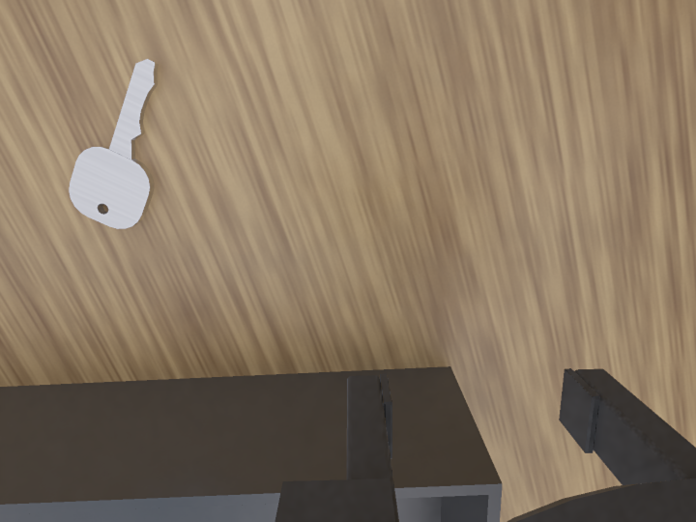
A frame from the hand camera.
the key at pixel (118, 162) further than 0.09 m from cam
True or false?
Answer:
True
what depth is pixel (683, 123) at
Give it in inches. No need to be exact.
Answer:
~6 in
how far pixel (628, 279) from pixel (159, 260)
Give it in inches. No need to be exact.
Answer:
~7 in
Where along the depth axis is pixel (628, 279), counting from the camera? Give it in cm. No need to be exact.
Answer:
~16 cm
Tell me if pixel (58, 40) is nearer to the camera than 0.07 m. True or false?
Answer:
False
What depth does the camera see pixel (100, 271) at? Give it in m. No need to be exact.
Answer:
~0.16 m
